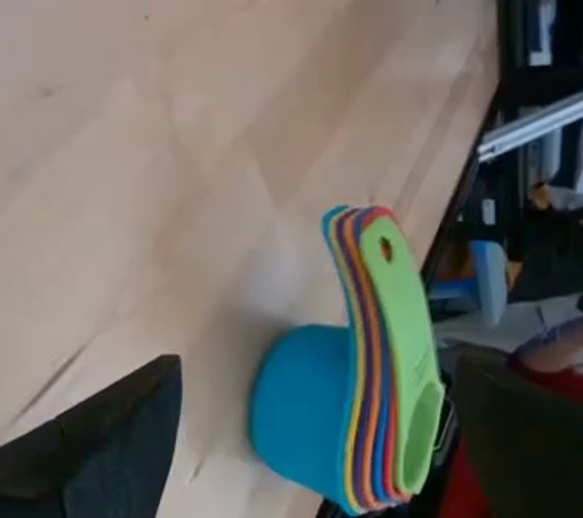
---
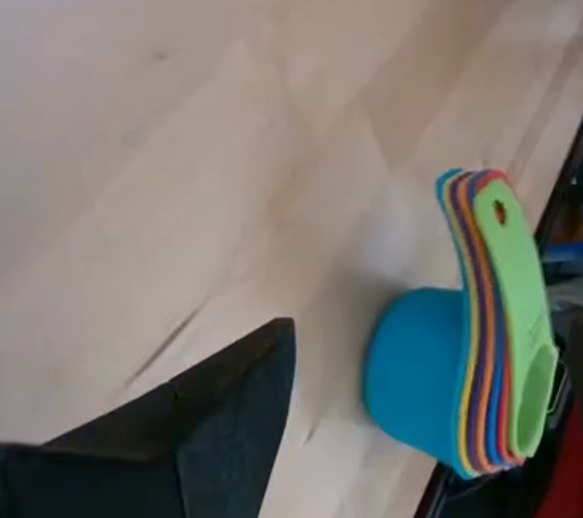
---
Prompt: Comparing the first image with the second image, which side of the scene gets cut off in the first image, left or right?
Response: left

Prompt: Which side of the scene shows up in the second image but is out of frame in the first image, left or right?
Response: left

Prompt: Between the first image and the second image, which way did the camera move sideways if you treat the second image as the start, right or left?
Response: right

